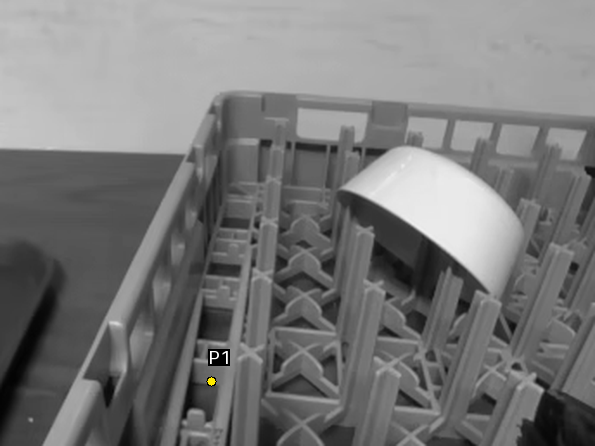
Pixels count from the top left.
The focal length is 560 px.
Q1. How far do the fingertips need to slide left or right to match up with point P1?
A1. Left 1.9 cm

